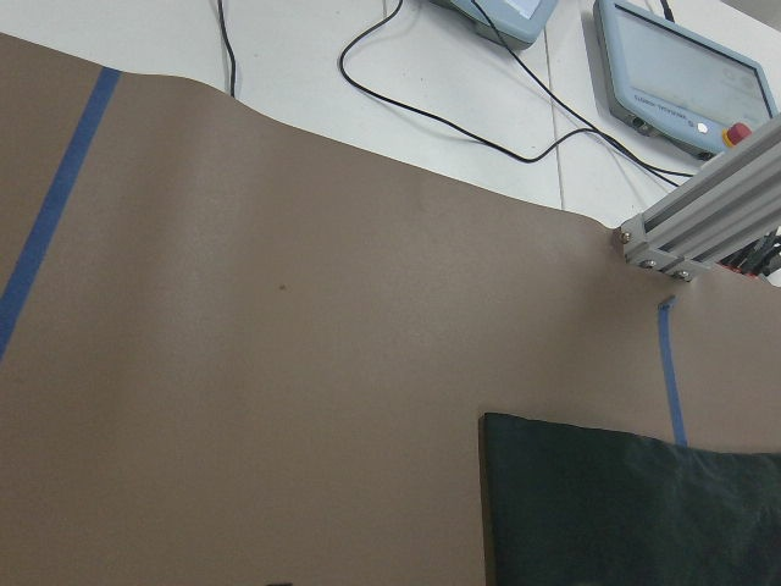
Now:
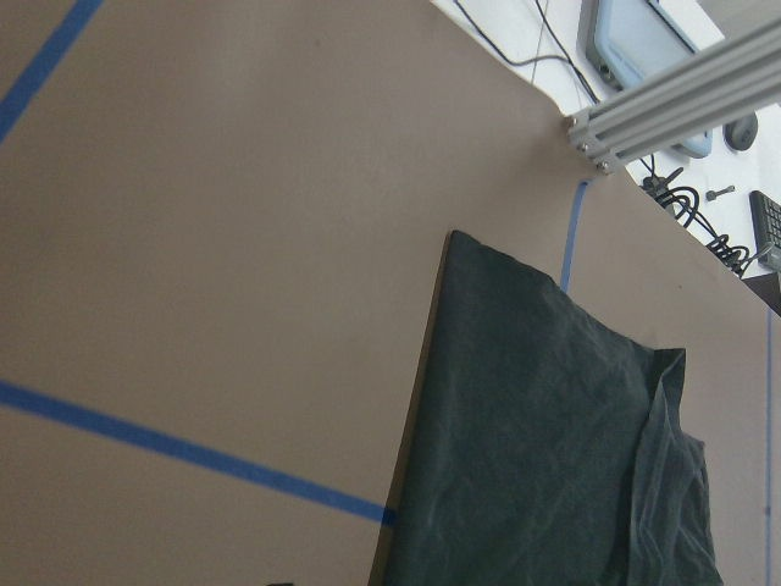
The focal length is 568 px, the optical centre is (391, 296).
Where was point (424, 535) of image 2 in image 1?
out of view
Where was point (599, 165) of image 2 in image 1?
[676, 275]
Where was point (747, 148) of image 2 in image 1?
out of view
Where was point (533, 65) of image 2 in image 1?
[555, 150]
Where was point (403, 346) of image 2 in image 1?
out of view
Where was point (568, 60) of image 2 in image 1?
[592, 129]
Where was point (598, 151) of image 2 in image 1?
[670, 263]
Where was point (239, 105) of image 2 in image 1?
[193, 424]
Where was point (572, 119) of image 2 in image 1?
[624, 232]
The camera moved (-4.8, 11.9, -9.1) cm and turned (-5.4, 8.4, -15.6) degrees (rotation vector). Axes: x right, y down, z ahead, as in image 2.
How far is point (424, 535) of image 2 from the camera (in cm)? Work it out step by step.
Match in image 1: out of view, so can't triangulate
Depth ≈ 35.9 cm
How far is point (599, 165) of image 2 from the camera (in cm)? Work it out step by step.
Match in image 1: (676, 275)
Lens distortion: small
With the camera's turn undone = (676, 275) rotated by (5.4, -8.4, 15.6) degrees = (582, 287)
Shift in y = 287 - 165 = 122 px
Pixels from centre = 287 - 296 = -9 px
Depth = (focal length · move down - pixels from centre · move ahead) / shift = (568 · 11.9 - (-9) · (-9.1)) / 122 = (6759.2 - 81.9) / 122 = 6677.3 / 122 = 54.7 cm
